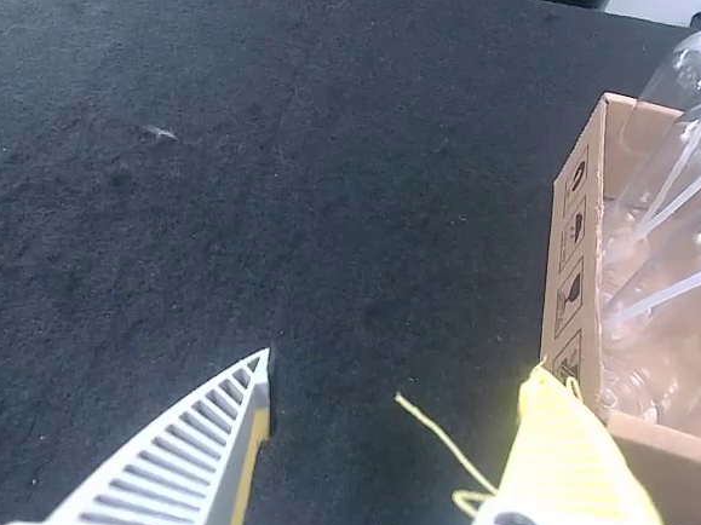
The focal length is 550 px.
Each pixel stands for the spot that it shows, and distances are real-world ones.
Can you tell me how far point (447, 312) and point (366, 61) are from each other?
173 mm

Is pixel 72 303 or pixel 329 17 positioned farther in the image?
pixel 329 17

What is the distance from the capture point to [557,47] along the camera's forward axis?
357mm

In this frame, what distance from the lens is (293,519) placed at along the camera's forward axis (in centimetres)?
17.4

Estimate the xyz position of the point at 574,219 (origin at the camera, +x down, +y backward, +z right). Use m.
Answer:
(-0.017, -0.225, 0.089)

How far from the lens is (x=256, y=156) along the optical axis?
0.880 feet

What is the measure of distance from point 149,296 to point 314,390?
0.248 feet

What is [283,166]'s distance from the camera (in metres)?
0.27

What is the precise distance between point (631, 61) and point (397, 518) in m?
0.32

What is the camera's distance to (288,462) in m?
0.18

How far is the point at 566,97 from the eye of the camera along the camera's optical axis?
32.5 centimetres

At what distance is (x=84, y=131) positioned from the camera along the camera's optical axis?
0.870 feet

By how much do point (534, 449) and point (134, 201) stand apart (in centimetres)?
20.0

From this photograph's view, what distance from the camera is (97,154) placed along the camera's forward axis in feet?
0.84

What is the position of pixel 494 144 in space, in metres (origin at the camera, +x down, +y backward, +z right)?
(-0.062, -0.293, 0.075)

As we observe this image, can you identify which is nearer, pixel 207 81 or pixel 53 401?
pixel 53 401

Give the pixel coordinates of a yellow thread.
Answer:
[444, 440]

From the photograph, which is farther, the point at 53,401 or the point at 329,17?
the point at 329,17
